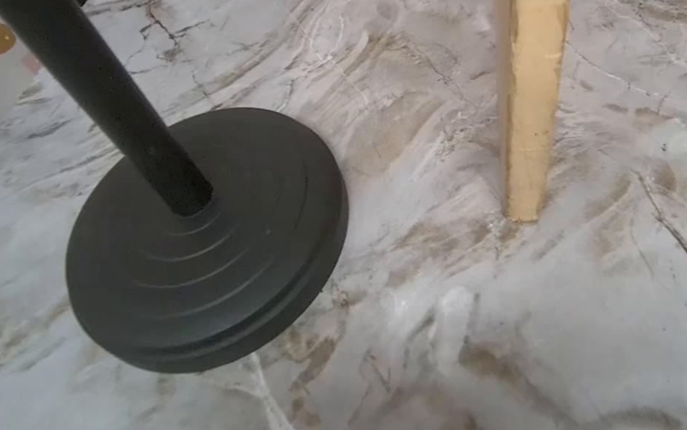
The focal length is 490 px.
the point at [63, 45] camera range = 143 mm
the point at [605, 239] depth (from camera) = 174 mm
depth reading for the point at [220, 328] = 181 mm
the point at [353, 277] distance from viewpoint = 195 mm
